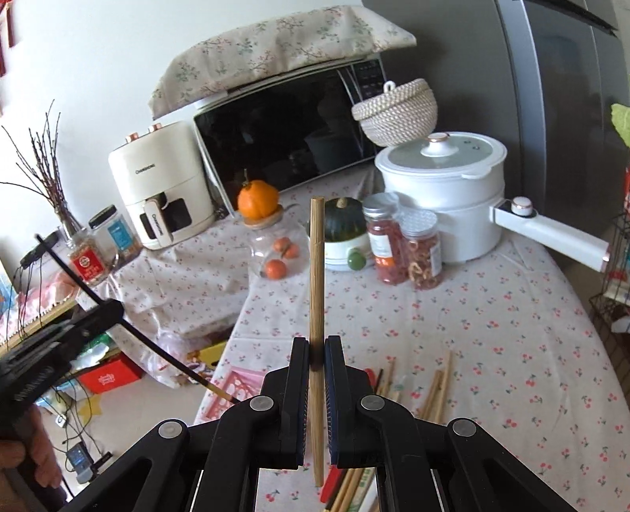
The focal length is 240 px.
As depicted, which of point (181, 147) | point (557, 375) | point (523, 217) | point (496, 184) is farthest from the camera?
point (181, 147)

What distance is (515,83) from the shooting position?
430 millimetres

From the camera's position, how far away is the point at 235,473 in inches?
1.94

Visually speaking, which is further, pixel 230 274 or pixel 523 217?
pixel 230 274

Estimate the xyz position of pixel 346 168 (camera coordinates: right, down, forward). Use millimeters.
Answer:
(77, -216, 701)

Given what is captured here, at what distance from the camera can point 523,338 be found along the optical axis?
31.8cm

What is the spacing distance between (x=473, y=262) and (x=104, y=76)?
3.717 feet

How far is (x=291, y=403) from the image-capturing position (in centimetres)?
7.6

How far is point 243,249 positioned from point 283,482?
22.78 inches

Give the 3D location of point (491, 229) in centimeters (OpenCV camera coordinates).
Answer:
(29.9, -4.7, 43.1)

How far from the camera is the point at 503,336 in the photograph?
33.6 centimetres

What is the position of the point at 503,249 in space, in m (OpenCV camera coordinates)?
(0.352, -0.014, 0.466)

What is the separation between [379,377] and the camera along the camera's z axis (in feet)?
1.174

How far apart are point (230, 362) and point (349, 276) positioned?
26.5cm

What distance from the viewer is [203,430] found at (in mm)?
69

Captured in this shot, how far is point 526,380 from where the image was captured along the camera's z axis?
0.269m

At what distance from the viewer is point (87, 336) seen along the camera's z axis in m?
0.151

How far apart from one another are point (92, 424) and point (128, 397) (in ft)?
0.752

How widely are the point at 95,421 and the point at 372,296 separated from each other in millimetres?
1121

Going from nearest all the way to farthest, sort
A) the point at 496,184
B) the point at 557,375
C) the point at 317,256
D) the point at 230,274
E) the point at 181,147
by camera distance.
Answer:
1. the point at 317,256
2. the point at 557,375
3. the point at 496,184
4. the point at 181,147
5. the point at 230,274

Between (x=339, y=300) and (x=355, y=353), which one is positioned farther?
(x=339, y=300)

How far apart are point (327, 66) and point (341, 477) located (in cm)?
73.7

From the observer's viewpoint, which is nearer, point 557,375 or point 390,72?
point 557,375
